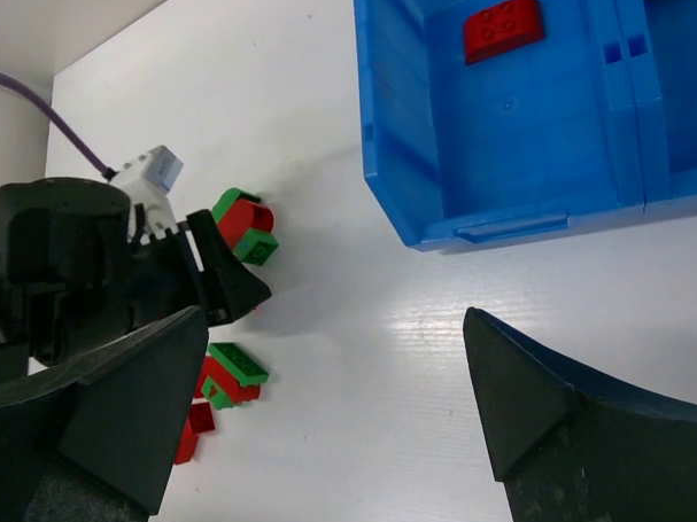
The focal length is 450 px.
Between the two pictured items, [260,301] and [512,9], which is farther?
[260,301]

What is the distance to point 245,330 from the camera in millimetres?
476

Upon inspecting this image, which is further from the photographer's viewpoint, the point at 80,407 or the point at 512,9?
the point at 512,9

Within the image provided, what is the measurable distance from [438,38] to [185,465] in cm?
50.9

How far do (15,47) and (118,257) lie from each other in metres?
0.705

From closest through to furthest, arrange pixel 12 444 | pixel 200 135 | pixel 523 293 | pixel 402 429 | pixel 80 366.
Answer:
pixel 12 444
pixel 80 366
pixel 523 293
pixel 402 429
pixel 200 135

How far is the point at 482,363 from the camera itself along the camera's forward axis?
0.127 metres

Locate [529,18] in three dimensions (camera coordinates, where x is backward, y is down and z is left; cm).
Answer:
(-34.2, -18.7, -14.0)

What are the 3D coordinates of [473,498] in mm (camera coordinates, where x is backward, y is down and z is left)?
(-333, 177, -93)

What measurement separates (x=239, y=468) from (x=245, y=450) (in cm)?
2.0

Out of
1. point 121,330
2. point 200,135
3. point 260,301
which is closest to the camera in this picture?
point 121,330

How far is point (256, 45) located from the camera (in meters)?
0.531

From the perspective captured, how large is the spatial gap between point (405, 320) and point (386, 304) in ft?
0.077

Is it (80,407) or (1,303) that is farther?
(1,303)

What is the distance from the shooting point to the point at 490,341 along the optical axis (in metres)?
0.120

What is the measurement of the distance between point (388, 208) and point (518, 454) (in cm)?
21.9

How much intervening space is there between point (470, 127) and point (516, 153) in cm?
4.6

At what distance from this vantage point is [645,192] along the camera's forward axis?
248 mm

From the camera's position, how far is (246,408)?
1.514ft

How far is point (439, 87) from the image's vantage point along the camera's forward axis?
0.391 m

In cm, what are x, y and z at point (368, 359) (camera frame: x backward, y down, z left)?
(-39.5, 8.6, -1.7)

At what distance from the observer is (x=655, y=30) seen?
30.8cm

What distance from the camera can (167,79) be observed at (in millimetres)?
620
